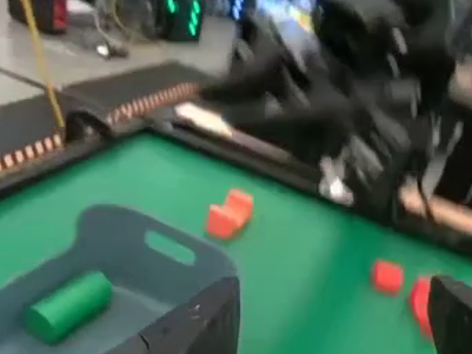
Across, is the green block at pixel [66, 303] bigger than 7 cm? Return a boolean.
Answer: False
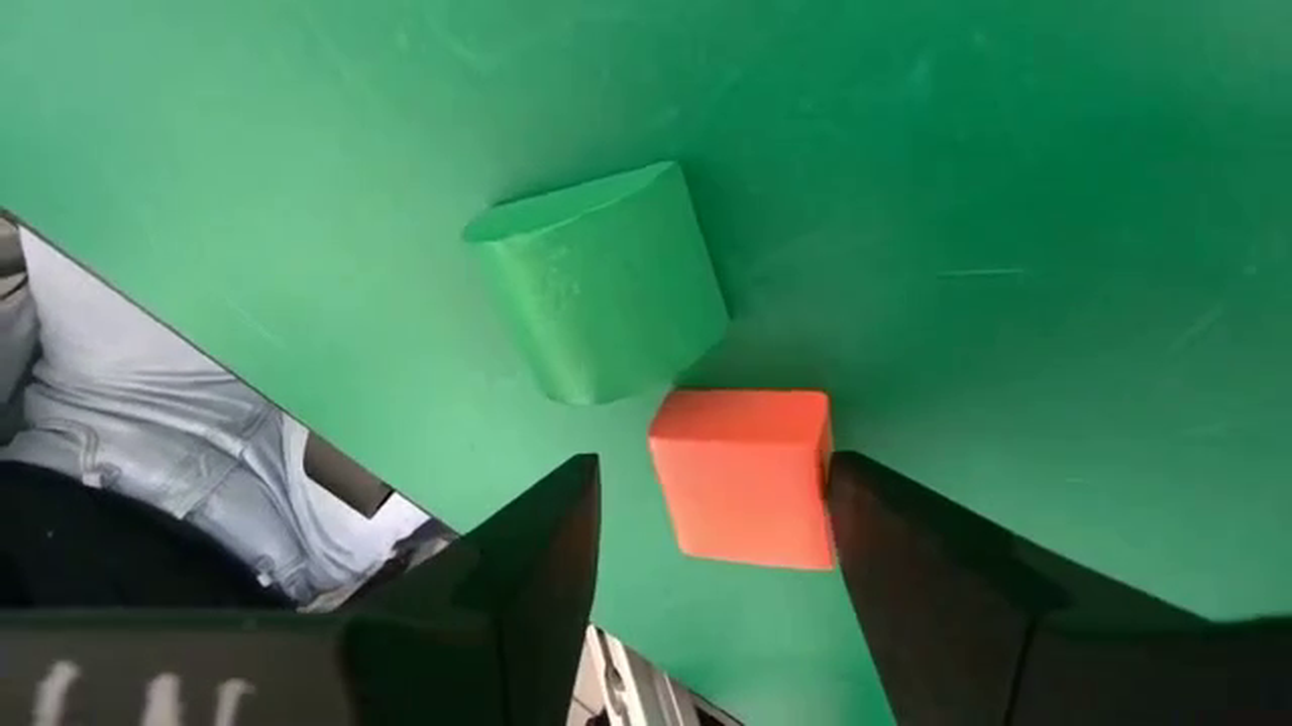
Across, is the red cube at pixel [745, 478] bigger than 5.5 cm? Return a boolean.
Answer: False
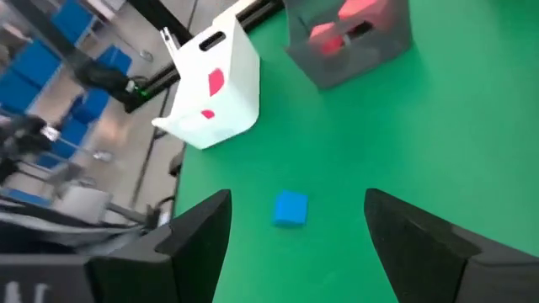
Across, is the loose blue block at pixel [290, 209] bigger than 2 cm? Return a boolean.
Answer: True
